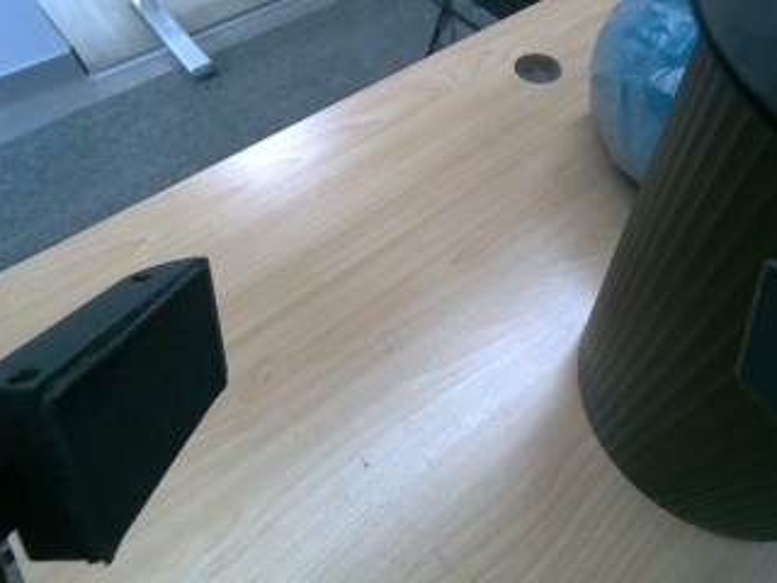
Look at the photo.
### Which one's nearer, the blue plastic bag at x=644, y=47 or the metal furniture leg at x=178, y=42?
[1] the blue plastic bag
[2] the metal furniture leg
1

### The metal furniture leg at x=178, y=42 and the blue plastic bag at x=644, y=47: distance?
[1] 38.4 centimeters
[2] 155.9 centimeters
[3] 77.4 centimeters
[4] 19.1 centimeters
2

